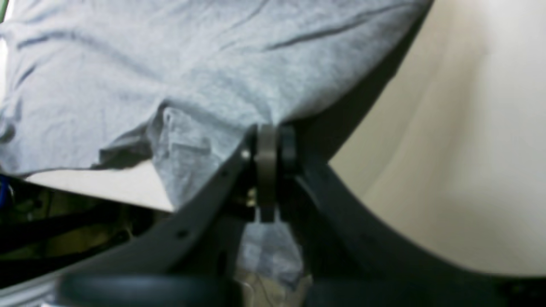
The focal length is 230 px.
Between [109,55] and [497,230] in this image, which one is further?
[109,55]

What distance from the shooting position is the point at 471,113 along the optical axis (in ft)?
0.414

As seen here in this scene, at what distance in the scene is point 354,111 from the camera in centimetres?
14.9

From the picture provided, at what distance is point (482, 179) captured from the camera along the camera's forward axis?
0.415 feet

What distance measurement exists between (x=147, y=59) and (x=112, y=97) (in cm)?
5.8

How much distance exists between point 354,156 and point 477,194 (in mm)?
68

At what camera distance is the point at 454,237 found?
0.134 m

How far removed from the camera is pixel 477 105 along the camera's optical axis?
0.125m

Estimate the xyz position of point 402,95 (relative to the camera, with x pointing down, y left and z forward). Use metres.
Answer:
(-0.035, -0.077, 0.141)

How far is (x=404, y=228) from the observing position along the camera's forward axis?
0.145 m

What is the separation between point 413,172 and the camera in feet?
0.459

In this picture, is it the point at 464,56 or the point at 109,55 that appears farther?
the point at 109,55

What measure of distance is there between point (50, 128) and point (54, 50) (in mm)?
95

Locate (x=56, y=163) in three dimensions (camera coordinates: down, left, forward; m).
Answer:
(0.012, 0.255, 0.271)

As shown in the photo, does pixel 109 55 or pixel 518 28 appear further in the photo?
pixel 109 55

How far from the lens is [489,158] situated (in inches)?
4.91

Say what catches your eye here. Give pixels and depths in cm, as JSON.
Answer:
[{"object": "t-shirt", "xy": [171, 76], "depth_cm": 20.3}]

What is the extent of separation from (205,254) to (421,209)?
13.3cm
